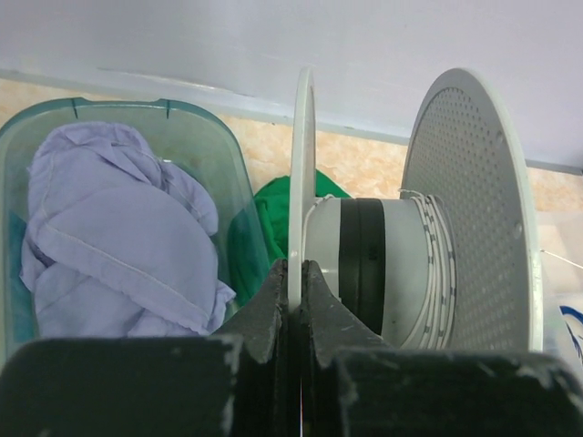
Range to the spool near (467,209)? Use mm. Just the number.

145

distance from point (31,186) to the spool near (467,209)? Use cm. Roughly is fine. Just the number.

42

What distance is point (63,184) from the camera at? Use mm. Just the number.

392

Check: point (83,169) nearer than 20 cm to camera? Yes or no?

no

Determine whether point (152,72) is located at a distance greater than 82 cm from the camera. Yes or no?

no

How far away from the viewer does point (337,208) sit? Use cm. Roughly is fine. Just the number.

17

